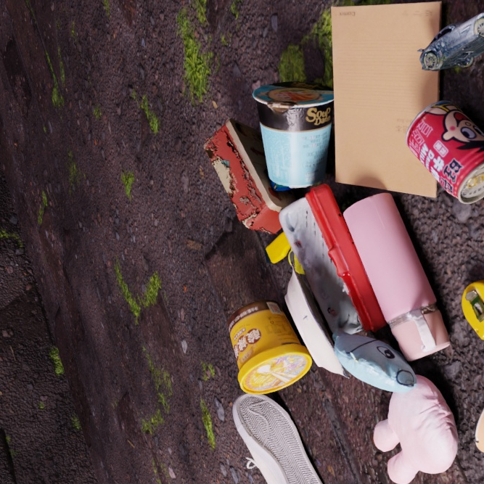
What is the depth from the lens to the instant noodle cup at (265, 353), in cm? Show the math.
Opposite edges: (243, 306), (284, 388)
Real size across the view ≈ 14.6 cm
Size in the image = √((284 − 243)² + (388 − 306)²) = 92 px
Focal length ≈ 670 px
Depth = focal length × real size ÷ size in the image = 670 × 14.6 ÷ 92 = 106.3 cm
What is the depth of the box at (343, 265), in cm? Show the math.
Opposite edges: (315, 186), (377, 330)
Real size across the view ≈ 21.1 cm
Size in the image = √((377 − 315)² + (330 − 186)²) = 157 px
Depth = focal length × real size ÷ size in the image = 670 × 21.1 ÷ 157 = 90.0 cm
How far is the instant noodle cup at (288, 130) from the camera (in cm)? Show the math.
Opposite edges: (292, 82), (292, 189)
Real size across the view ≈ 14.3 cm
Size in the image = 189 − 82 = 107 px
Depth = focal length × real size ÷ size in the image = 670 × 14.3 ÷ 107 = 89.5 cm
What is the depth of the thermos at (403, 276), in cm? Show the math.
Opposite edges: (365, 198), (428, 355)
Real size across the view ≈ 20.1 cm
Size in the image = √((428 − 365)² + (355 − 198)²) = 169 px
Depth = focal length × real size ÷ size in the image = 670 × 20.1 ÷ 169 = 79.7 cm
